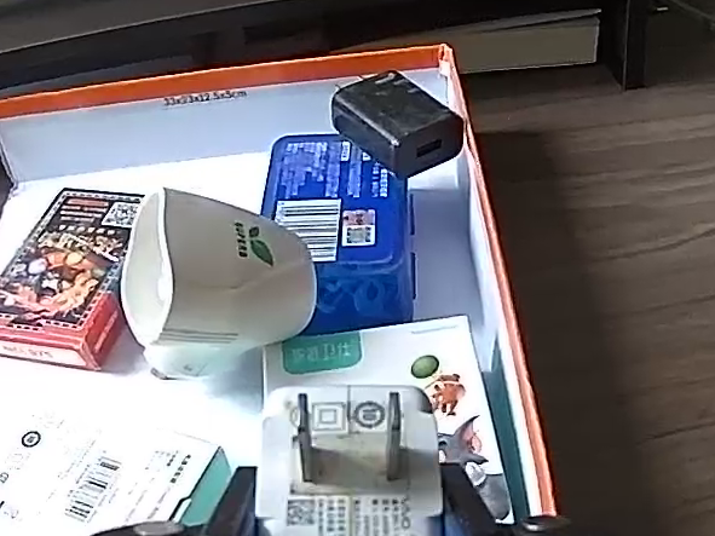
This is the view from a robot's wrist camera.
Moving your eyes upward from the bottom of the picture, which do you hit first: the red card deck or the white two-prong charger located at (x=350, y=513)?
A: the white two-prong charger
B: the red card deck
A

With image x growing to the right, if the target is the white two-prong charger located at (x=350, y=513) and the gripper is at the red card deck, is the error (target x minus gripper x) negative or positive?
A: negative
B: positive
B

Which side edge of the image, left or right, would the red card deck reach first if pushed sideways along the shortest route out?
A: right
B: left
B

